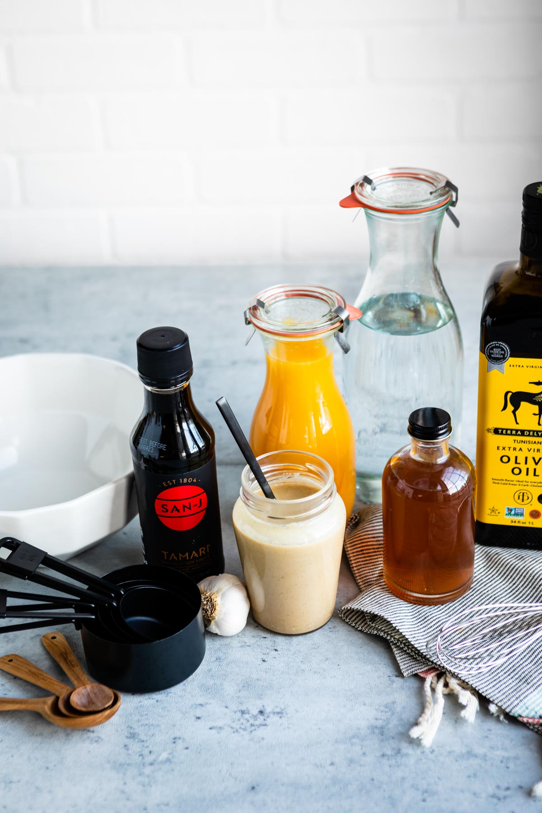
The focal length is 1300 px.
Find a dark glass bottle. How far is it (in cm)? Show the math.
Pixel: (174, 461)
Edges: (159, 329), (196, 581)
Span in pixels = √((196 − 159)² + (581 − 329)²) = 255 px
Physical span ≈ 17.6 cm
Depth = focal length × physical span / span in pixels = 1300 × 17.6 / 255 = 89.7 cm
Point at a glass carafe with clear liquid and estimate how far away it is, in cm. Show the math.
Pixel: (401, 319)
Edges: (377, 502), (411, 170)
Span in pixels = √((411 − 377)² + (502 − 170)²) = 334 px
Physical span ≈ 25.5 cm
Depth = focal length × physical span / span in pixels = 1300 × 25.5 / 334 = 99.3 cm
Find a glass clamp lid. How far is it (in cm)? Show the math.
Pixel: (403, 192)
Edges: (350, 191), (458, 193)
Span in pixels = √((458 − 350)² + (193 − 191)²) = 108 px
Physical span ≈ 8.0 cm
Depth = focal length × physical span / span in pixels = 1300 × 8.0 / 108 = 96.3 cm
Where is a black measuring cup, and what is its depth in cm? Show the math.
Pixel: (149, 616)
Edges: (113, 688), (183, 574)
Span in pixels = √((183 − 113)² + (688 − 574)²) = 134 px
Physical span ≈ 8.9 cm
Depth = focal length × physical span / span in pixels = 1300 × 8.9 / 134 = 86.3 cm
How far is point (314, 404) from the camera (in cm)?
95.1
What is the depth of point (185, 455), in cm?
89.6
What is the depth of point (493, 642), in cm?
88.3
